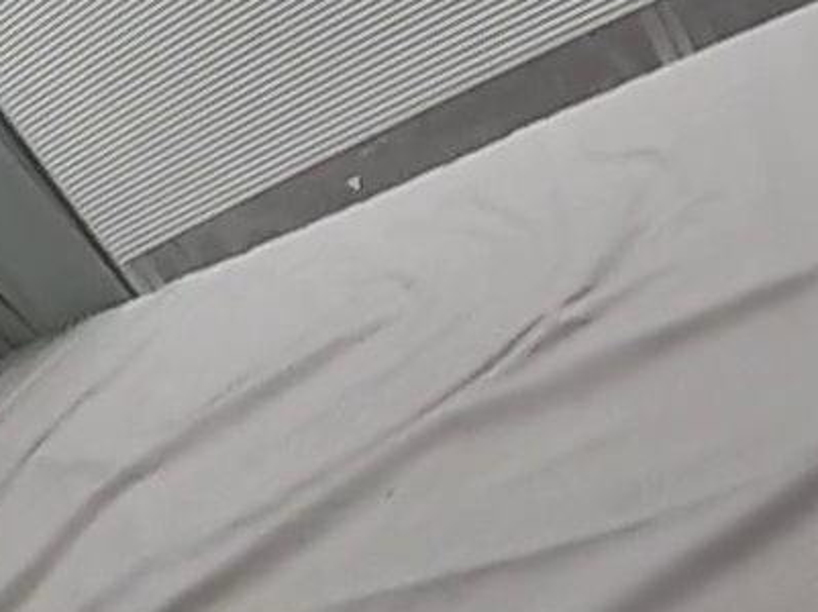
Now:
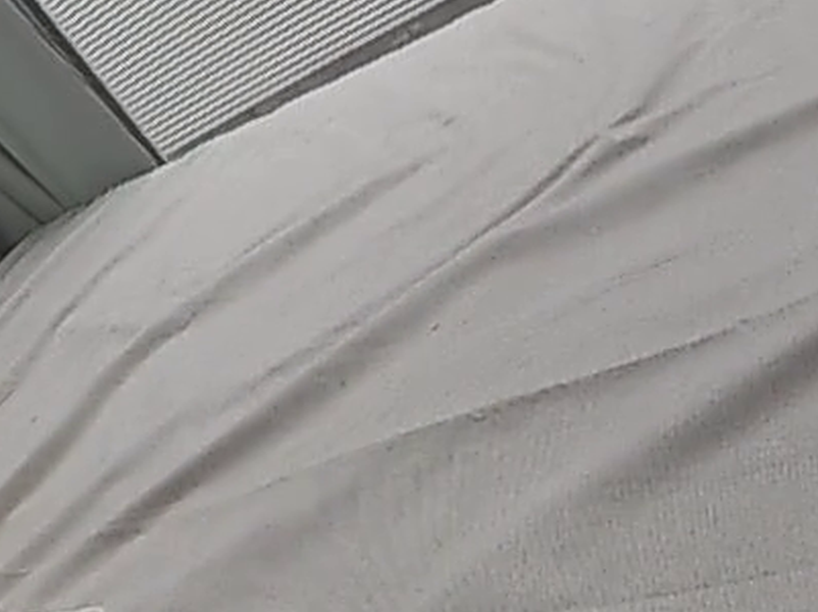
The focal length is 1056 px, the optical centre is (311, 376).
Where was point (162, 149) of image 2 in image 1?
[134, 281]
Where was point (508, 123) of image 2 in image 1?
[465, 292]
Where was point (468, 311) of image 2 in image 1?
[420, 481]
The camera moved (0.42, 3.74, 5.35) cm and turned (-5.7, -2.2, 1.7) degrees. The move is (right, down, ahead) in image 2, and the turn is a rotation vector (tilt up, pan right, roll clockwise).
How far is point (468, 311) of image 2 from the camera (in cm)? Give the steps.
In image 1: (420, 481)
Lens distortion: small
Corrected for the turn = (420, 481) rotated by (5.7, 2.2, -1.7) degrees = (462, 372)
Disparity in y = 372 - 311 = 61 px
Pixels from centre = 372 - 376 = -4 px
Depth = (focal length × move down - pixels from centre × move ahead) / disparity = (1056 × 3.74 - (-4) × 5.35) / 61 = (3949.44 - (-21.4)) / 61 = 3970.84 / 61 = 65.1 cm
